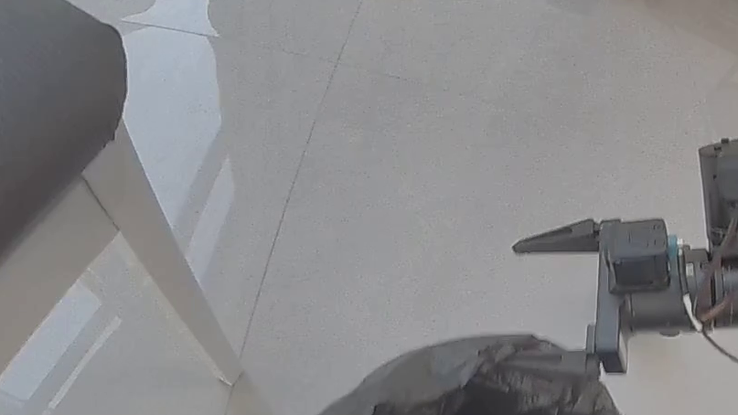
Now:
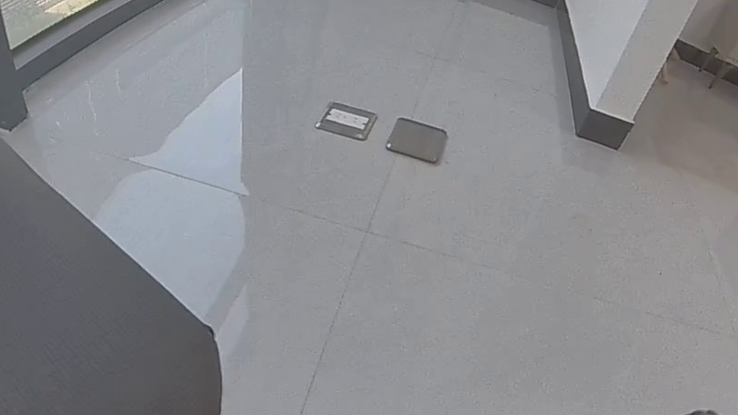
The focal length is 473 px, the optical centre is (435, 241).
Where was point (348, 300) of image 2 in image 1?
[320, 130]
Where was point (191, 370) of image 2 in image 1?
[92, 58]
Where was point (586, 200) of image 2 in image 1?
[570, 36]
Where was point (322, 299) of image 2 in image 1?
[292, 130]
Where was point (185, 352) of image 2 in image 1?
[87, 42]
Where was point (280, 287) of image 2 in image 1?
[247, 121]
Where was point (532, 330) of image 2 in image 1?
[514, 158]
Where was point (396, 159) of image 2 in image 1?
out of view
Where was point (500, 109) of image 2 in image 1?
out of view
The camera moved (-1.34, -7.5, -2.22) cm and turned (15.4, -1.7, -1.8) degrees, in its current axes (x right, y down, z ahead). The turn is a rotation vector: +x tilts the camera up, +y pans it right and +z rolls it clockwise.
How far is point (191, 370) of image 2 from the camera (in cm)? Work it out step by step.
In image 1: (92, 58)
Lens distortion: too large to triangulate
Depth by eye ≈ 16.3 cm
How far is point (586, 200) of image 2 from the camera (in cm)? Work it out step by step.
In image 1: (570, 36)
Lens distortion: too large to triangulate
Depth by eye ≈ 108.3 cm
